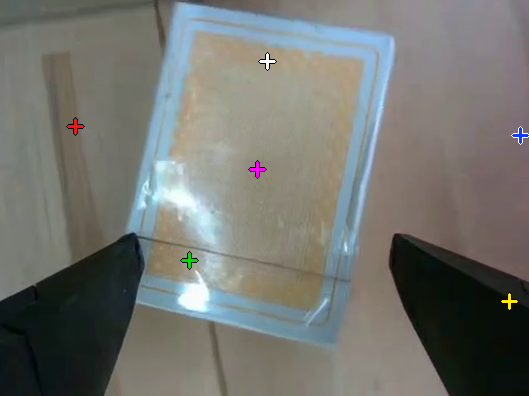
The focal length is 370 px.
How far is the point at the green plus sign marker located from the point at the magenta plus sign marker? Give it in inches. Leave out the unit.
1.3
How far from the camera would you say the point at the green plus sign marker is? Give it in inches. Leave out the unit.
4.2
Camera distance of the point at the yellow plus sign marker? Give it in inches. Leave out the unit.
2.7
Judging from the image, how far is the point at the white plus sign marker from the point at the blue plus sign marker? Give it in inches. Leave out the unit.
3.3
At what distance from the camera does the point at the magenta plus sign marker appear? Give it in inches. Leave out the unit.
4.3
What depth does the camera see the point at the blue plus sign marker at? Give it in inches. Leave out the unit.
4.7
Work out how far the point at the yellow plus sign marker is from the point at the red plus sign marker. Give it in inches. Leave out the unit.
4.9
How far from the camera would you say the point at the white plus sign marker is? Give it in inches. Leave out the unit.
4.3
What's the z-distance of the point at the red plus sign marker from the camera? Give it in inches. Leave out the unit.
4.6
